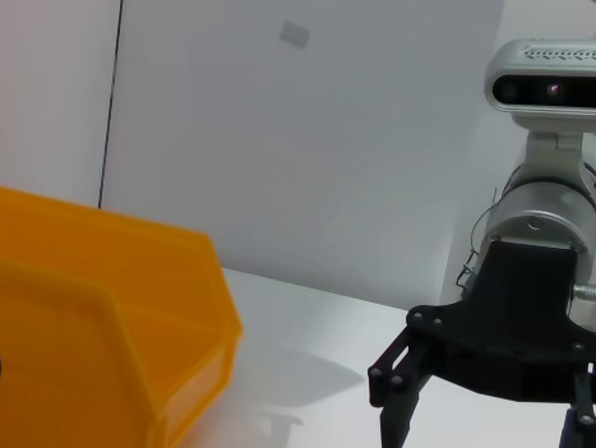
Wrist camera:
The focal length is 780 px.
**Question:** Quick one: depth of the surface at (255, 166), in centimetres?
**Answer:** 85.5

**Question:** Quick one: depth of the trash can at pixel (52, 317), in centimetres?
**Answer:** 39.7

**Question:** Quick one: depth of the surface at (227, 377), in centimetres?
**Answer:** 50.2

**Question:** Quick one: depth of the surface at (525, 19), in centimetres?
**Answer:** 246.9

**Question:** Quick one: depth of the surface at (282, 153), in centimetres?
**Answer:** 84.7

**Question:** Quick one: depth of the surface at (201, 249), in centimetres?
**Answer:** 50.2

